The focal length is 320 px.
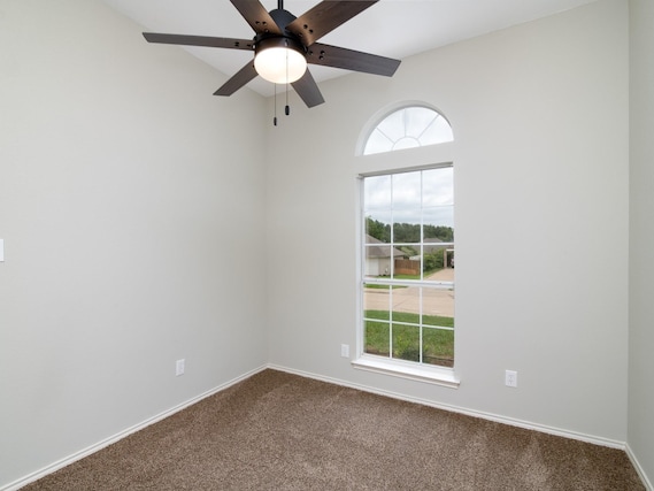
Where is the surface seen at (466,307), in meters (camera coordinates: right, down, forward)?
(1.06, 0.48, 2.49)

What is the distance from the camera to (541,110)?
2.25 m

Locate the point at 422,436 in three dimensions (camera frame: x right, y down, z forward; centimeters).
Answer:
(64, 128, 217)

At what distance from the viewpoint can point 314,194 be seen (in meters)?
3.12

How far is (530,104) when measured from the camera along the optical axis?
7.48 ft

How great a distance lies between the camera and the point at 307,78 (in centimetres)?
171

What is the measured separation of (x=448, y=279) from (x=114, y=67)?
9.45ft

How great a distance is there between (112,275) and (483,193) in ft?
8.79

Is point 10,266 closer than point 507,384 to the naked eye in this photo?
Yes

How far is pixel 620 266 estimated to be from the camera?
2070 mm

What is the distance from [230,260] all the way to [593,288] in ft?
9.03

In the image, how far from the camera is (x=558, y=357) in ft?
7.26

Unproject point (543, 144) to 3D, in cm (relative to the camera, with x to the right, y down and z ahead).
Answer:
(147, -69, 225)

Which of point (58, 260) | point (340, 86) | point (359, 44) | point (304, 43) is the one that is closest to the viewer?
point (304, 43)

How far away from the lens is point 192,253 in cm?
258

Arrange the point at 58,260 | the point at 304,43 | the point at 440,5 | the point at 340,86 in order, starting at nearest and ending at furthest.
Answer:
the point at 304,43 → the point at 58,260 → the point at 440,5 → the point at 340,86

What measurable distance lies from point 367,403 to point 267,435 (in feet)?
2.90

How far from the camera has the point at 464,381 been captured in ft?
8.13

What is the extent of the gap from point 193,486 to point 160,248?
1.53 metres

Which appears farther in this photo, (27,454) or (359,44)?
(359,44)

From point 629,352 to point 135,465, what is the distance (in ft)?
10.0

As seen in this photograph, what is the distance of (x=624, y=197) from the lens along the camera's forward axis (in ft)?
6.74

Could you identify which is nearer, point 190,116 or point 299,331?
point 190,116
